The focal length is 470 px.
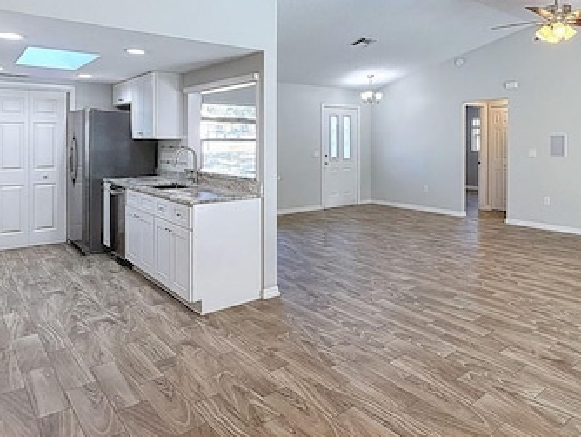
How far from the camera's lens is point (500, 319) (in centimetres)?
362

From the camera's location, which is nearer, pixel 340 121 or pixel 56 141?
pixel 56 141

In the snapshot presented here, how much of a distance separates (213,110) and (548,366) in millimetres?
3951

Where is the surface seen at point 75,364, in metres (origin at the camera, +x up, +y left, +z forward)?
(-0.85, 1.27, 3.33)

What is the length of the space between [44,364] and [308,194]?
6216 millimetres

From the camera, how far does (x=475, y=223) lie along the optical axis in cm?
751

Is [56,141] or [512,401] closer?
[512,401]

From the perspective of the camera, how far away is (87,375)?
3189mm

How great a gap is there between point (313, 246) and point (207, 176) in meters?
1.79

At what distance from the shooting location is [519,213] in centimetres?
716

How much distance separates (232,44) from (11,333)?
2.63 meters

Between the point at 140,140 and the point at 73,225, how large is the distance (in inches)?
52.9

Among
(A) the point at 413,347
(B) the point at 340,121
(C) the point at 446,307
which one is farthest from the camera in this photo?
(B) the point at 340,121

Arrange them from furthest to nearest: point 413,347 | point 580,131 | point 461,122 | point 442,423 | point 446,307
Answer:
point 461,122, point 580,131, point 446,307, point 413,347, point 442,423

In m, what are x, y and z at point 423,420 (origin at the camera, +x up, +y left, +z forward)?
(-0.99, -0.69, 2.48)

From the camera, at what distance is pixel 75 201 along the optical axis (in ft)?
20.5

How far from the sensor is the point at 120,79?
605 centimetres

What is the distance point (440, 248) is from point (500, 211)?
3394 mm

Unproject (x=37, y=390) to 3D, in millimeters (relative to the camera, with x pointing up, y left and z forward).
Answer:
(-903, 1347, 3054)

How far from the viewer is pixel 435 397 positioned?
2.66 meters

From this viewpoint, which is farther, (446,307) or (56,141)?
(56,141)

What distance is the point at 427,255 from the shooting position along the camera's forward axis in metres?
5.64

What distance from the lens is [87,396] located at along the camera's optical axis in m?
2.96
